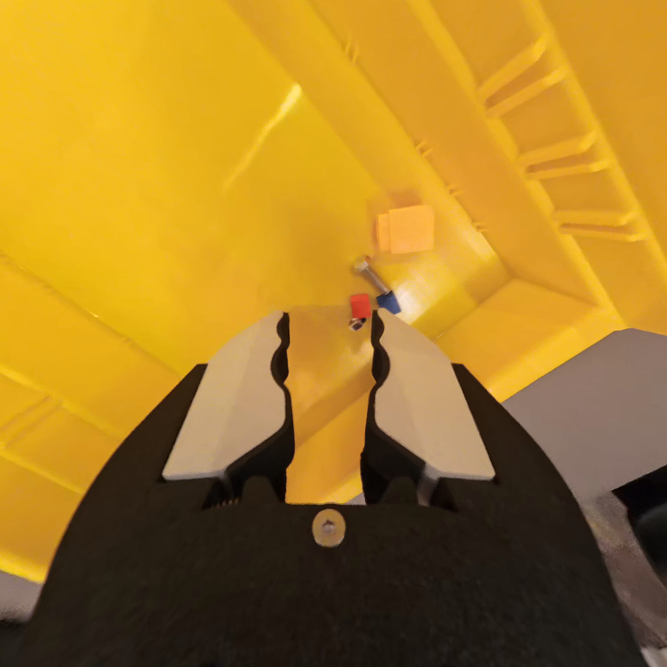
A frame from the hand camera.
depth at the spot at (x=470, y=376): 0.087 m
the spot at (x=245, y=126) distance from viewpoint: 0.125 m
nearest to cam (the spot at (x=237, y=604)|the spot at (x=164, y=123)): The spot at (x=237, y=604)
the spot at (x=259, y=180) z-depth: 0.134 m
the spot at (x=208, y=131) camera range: 0.126 m
